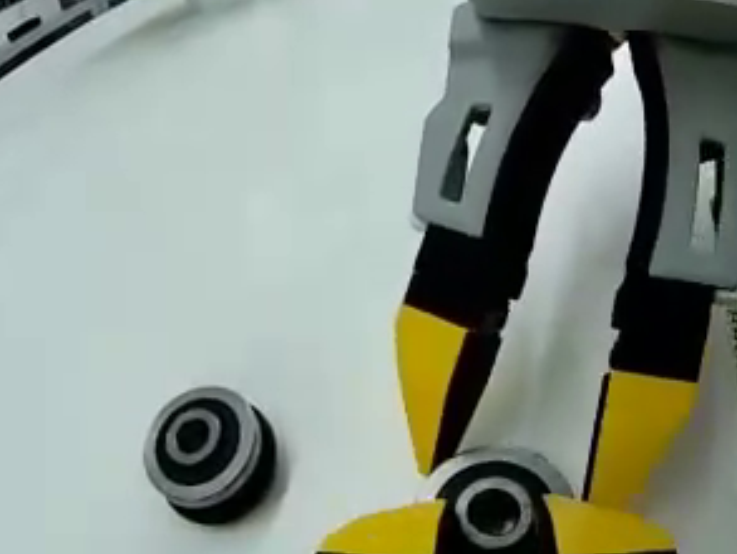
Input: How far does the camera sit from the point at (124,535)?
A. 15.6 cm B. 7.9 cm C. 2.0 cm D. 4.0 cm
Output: A
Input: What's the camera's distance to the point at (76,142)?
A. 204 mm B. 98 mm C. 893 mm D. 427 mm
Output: D
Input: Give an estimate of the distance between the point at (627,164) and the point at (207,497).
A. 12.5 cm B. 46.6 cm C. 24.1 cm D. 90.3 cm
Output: C
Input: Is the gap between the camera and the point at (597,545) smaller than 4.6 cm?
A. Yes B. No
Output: B
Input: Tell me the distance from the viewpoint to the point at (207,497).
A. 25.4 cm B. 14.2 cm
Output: B
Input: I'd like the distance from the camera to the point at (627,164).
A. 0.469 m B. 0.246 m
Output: B
